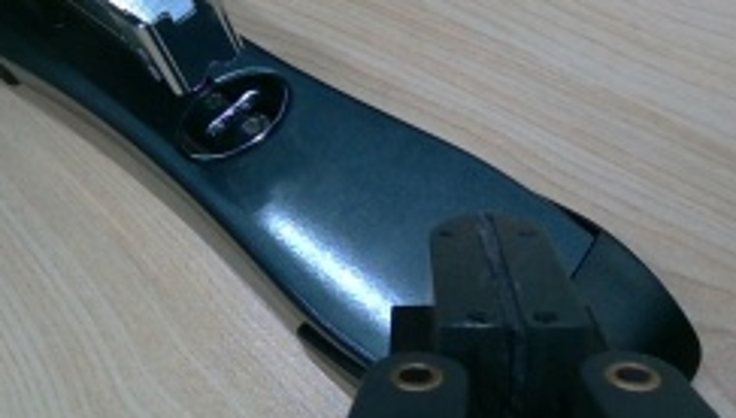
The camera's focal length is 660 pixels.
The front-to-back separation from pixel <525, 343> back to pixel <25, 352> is 3.0 inches.
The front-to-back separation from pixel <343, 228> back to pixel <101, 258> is 1.1 inches.
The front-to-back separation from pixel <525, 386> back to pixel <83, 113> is 4.1 inches.
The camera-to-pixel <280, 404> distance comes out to 5.1 inches.
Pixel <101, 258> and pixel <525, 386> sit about 4.7 inches from each other.
